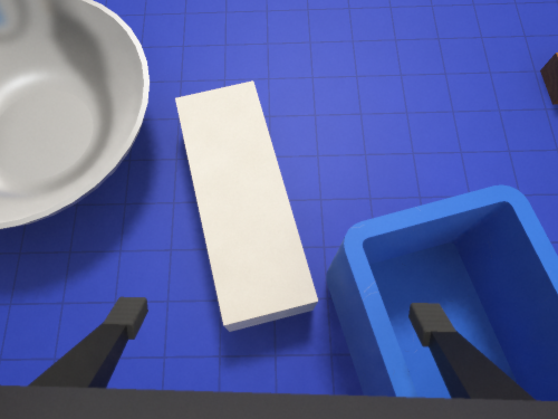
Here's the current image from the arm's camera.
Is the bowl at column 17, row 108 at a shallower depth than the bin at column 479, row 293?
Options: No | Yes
No
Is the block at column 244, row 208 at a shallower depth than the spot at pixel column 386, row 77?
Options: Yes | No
Yes
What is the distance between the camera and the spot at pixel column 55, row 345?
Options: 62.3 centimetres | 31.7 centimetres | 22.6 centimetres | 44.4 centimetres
22.6 centimetres
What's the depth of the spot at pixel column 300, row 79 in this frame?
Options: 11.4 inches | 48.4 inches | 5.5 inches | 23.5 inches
11.4 inches
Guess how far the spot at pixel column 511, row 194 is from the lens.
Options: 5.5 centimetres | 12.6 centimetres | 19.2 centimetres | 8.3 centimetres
19.2 centimetres
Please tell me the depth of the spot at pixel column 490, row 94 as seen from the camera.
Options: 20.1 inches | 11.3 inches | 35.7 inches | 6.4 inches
11.3 inches
